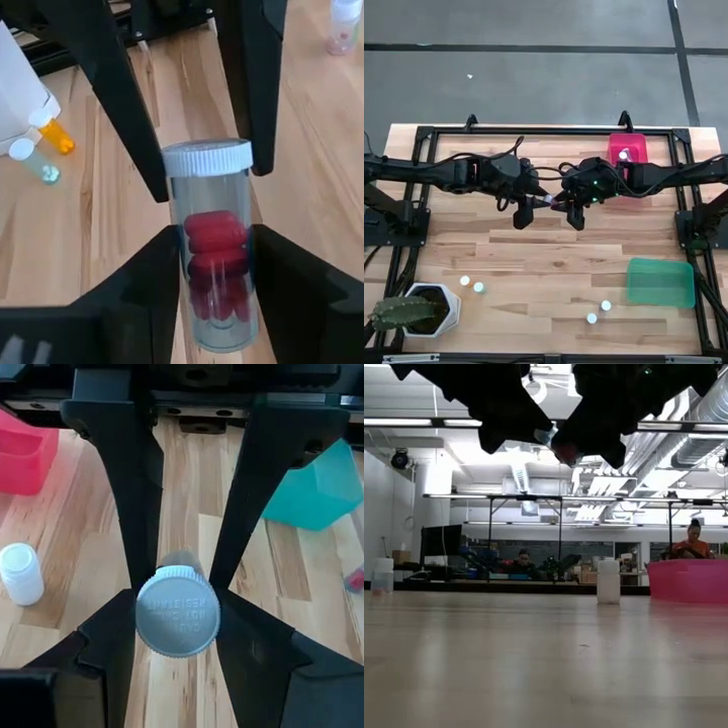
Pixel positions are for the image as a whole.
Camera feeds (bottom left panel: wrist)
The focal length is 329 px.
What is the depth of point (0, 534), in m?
0.358
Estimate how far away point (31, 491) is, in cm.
38.6
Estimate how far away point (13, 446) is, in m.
0.434
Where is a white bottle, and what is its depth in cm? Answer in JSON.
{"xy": [20, 574], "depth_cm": 27.8}
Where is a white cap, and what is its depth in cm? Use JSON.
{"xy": [176, 612], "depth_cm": 9.8}
